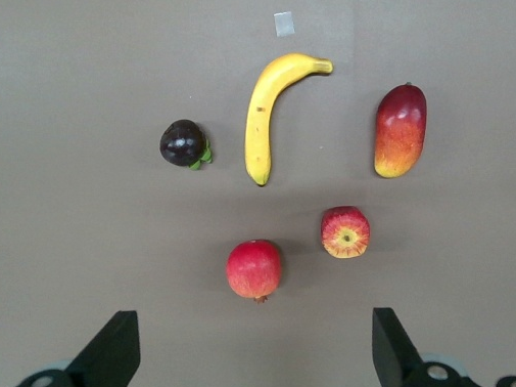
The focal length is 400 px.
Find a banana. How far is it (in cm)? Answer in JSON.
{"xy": [292, 67], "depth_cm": 50.5}
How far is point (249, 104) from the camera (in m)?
0.549
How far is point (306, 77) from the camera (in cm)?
53.8
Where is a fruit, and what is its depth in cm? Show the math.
Pixel: (401, 117)
Edge pixels: (399, 175), (402, 85)
Span in pixels = √((402 - 399)² + (175 - 85)²) = 90 px
Actual span ≈ 11.4 cm
Depth = focal length × actual span / span in pixels = 400 × 11.4 / 90 = 50.7 cm
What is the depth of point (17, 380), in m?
0.651
